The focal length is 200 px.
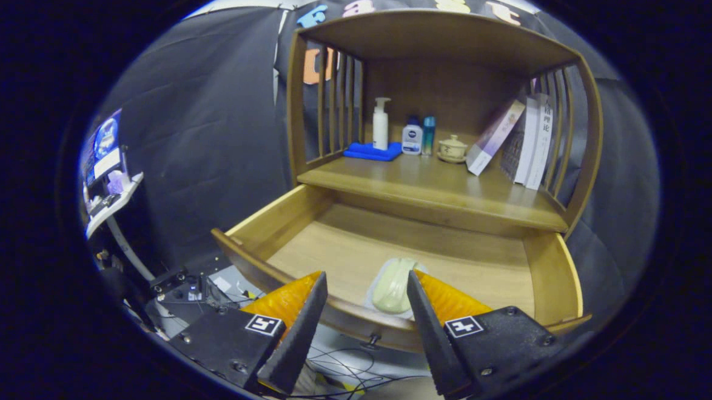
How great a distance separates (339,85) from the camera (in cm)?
46.3

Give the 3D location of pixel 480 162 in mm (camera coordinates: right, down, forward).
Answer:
(282, -97, 373)

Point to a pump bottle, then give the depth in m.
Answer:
(381, 123), 0.514 m

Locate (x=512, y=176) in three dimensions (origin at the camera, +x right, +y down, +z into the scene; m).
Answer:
(0.372, -0.062, 0.351)

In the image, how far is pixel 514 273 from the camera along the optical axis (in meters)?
0.241

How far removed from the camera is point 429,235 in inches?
14.68

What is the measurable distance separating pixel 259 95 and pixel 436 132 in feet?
3.311

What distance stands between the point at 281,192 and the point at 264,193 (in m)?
0.119

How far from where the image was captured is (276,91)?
96.6 centimetres

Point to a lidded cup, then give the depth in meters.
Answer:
[452,150], 0.453 meters

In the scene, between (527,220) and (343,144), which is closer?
(527,220)

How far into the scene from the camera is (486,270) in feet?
0.867

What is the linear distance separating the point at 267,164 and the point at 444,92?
1031 mm

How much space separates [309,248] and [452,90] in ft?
1.973

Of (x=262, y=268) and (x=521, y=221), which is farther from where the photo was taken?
(x=521, y=221)

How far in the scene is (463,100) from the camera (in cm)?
43.1

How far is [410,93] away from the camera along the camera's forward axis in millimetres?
494

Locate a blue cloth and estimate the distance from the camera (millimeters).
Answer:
[373,151], 503 millimeters

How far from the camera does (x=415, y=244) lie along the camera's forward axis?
350 millimetres

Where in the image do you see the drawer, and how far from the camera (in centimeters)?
[316,229], 40.3 centimeters

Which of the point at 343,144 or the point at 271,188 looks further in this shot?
the point at 271,188
